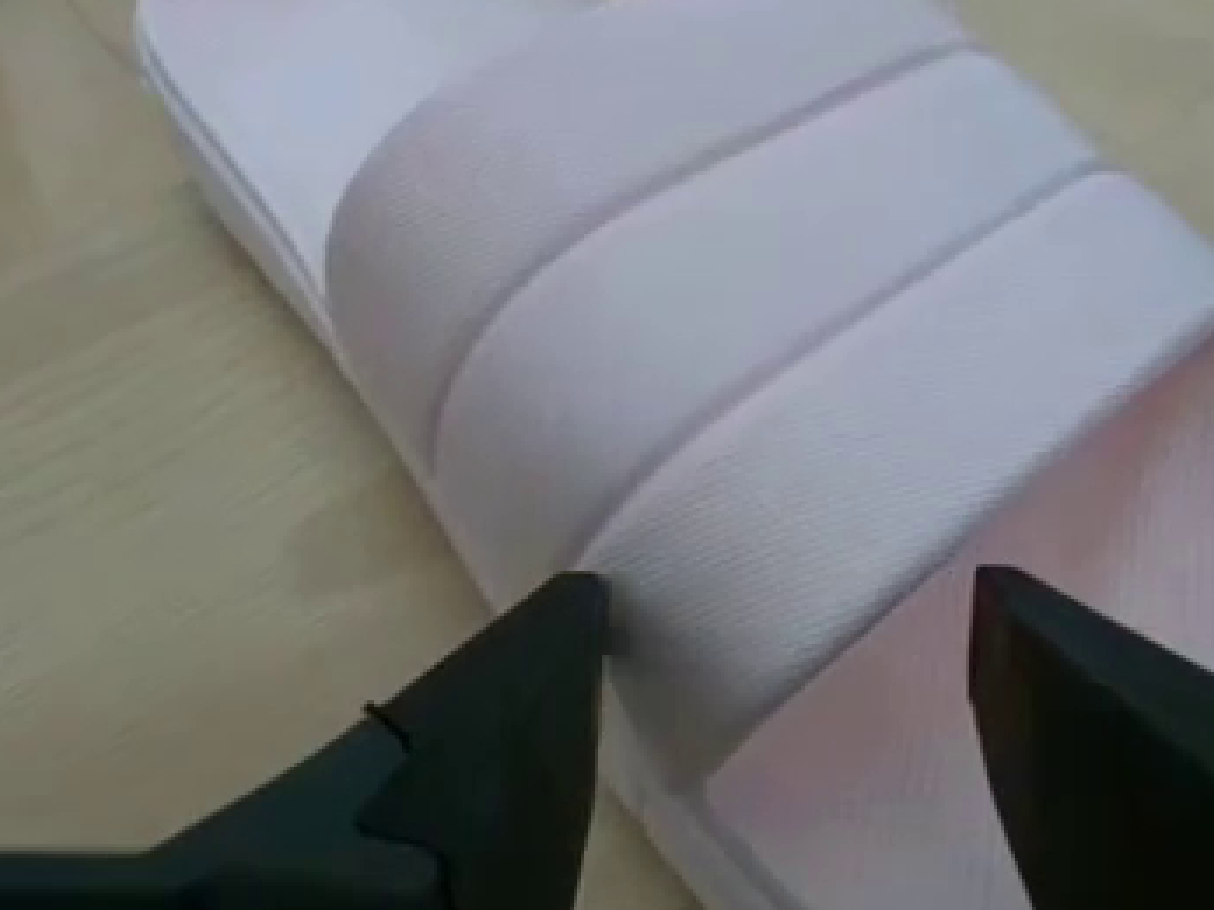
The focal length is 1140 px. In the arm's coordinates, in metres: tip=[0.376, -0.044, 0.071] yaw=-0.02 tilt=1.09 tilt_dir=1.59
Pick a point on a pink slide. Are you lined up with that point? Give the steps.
Pink slide: at (757, 309)
Spot straight below the gripper: (780, 615)
Gap right in the image ≈ -0.002 m
Gap up in the image ≈ 0.028 m
Image right, in the arm's axes = (cos(yaw), sin(yaw)) = (cos(-0.02), sin(-0.02)) = (1.000, -0.020)
Image up, in the arm's axes = (-sin(yaw), cos(yaw)) = (0.020, 1.000)
Move = gap right * image right + gap up * image up = -0.002 * (1.000, -0.020) + 0.028 * (0.020, 1.000) = (-0.001, 0.028) m
Target = tip + move = (0.376, -0.044) + (-0.001, 0.028) = (0.375, -0.016) m
Length of the move = sqrt((-0.001)^2 + 0.028^2) = 0.028 m
Lined up (within 0.02 m)? 0.028 >= 0.02, so no
